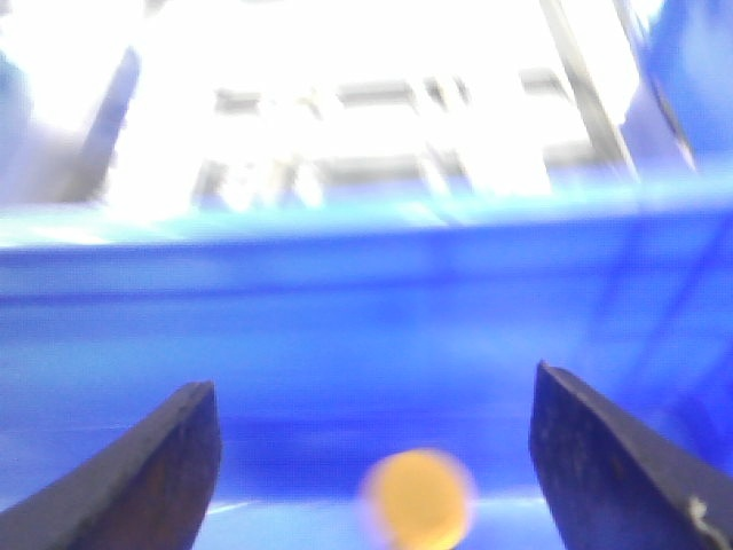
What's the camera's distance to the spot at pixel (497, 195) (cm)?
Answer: approximately 21.2 cm
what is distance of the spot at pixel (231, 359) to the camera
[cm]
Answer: approximately 27.5 cm
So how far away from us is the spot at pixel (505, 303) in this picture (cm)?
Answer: approximately 24.0 cm
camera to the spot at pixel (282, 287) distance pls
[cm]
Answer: approximately 23.1 cm
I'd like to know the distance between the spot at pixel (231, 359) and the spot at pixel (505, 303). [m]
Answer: approximately 0.133 m
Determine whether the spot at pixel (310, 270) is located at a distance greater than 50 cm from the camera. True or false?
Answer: false
